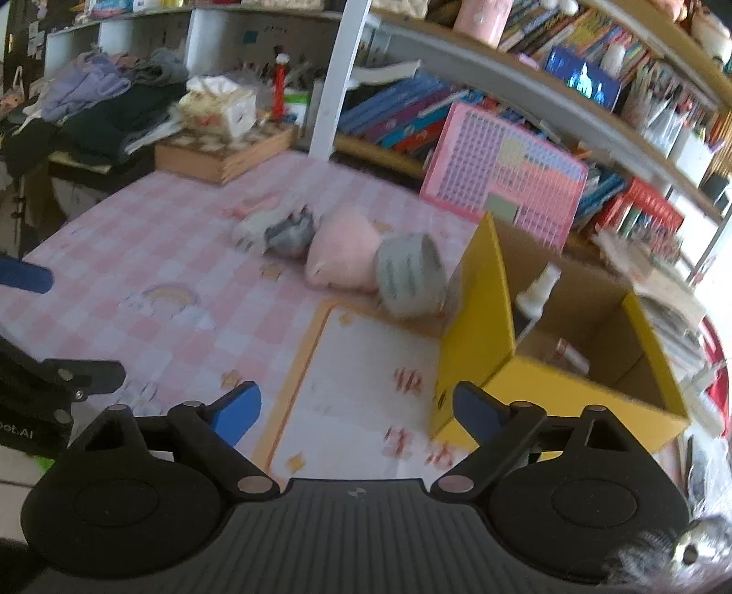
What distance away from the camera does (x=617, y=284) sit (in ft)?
1.121

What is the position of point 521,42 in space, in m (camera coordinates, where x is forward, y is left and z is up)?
(0.459, -0.328, 0.514)

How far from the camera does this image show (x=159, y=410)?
0.718 ft

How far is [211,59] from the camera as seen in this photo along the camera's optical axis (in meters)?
0.679

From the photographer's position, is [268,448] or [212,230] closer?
[268,448]

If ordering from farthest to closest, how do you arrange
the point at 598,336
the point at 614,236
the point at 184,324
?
the point at 614,236
the point at 598,336
the point at 184,324

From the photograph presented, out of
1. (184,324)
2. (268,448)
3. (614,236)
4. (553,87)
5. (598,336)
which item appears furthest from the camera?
(614,236)

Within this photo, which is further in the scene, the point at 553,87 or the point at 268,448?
the point at 553,87

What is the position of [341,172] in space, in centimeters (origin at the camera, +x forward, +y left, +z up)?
(61.3, 2.6, 25.0)

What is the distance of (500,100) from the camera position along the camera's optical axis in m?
0.556

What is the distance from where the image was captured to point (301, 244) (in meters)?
0.356

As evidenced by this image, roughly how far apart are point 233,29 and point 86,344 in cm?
92.3

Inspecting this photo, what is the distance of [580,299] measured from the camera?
367 millimetres

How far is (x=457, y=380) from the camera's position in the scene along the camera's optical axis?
25.8 cm

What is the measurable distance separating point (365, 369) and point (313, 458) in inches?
3.86

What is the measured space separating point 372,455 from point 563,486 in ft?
0.694

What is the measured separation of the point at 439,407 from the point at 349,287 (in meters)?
0.159

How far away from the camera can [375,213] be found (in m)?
0.525

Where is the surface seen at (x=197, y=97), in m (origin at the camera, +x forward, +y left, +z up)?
(0.460, 0.268, 0.355)

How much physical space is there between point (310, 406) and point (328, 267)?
133mm

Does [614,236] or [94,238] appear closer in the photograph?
[94,238]

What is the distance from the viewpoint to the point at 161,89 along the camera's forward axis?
0.491 meters

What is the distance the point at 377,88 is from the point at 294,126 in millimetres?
192
